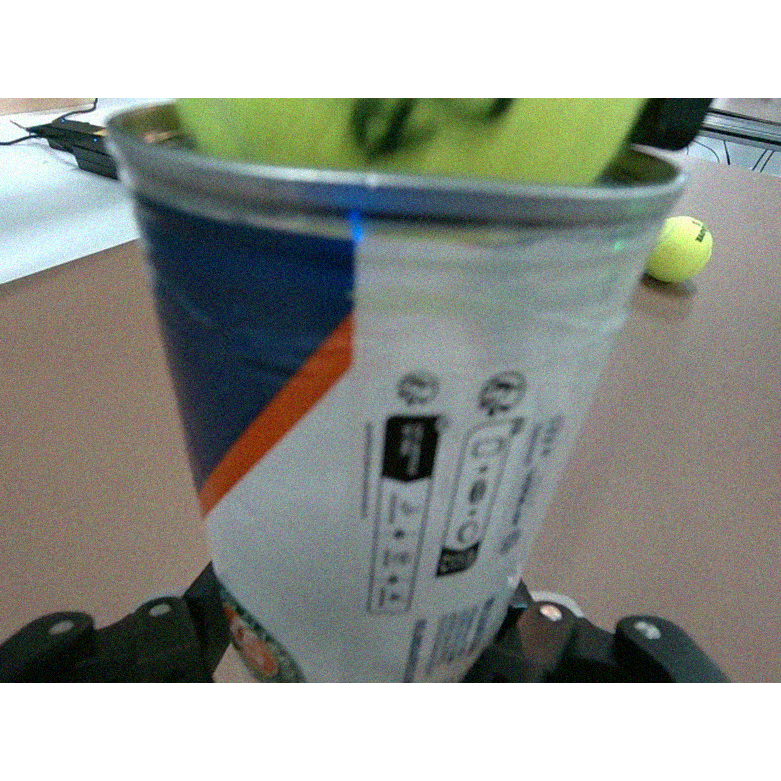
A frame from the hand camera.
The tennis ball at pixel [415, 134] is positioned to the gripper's right.
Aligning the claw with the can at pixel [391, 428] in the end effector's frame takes 1.0 centimetres right and 6.6 centimetres up.
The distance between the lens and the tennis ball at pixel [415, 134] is 6.1 centimetres.
